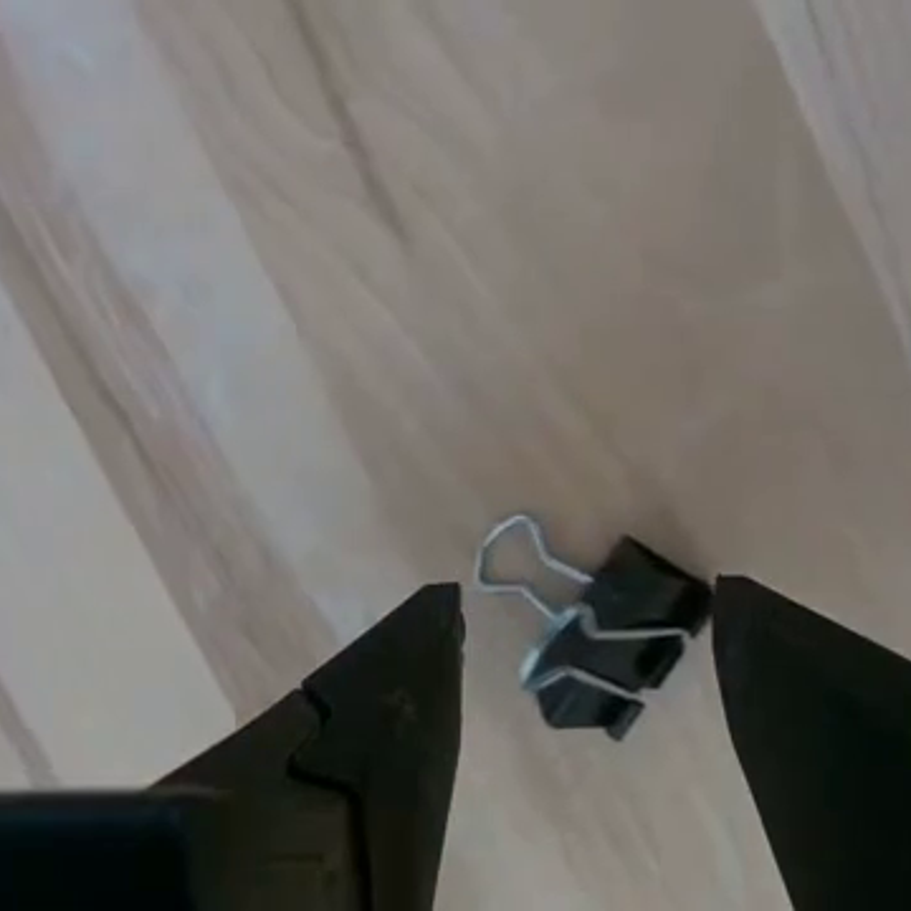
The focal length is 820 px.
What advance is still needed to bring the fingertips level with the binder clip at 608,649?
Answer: 2.4 cm.
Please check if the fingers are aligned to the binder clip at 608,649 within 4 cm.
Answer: Yes.
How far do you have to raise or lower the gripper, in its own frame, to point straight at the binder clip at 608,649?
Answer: Down by 2.2 cm.
